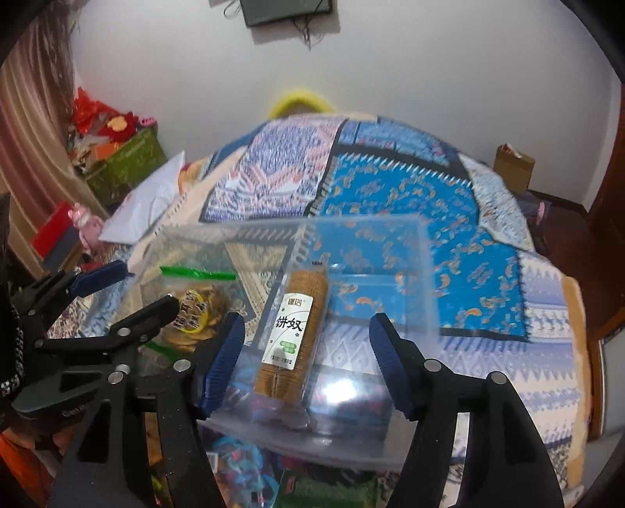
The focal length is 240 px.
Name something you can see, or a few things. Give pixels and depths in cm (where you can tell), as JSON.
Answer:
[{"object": "clear plastic bin", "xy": [426, 274]}, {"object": "cardboard box", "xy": [514, 164]}, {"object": "white label", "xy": [291, 336], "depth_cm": 16.9}]

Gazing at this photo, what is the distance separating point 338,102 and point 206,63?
747mm

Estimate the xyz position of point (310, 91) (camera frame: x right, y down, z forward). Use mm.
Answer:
(23, -823, 983)

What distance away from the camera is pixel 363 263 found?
233 mm

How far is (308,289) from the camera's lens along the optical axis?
0.191 meters

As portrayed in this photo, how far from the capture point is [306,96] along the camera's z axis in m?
1.005

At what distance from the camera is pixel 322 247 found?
25.7cm

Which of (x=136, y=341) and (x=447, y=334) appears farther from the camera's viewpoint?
(x=447, y=334)

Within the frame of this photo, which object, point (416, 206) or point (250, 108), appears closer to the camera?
point (416, 206)

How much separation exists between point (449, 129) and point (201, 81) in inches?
53.16

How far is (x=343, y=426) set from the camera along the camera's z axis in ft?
0.492

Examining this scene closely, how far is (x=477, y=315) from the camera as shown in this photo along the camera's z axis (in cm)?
17.5

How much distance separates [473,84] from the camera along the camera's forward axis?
70.6 cm

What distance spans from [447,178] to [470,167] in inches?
3.45

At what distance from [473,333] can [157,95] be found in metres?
1.749

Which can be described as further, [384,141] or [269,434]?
[384,141]

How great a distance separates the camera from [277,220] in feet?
0.969

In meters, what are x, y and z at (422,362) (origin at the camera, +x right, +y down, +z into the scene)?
(0.042, 0.038, 0.075)
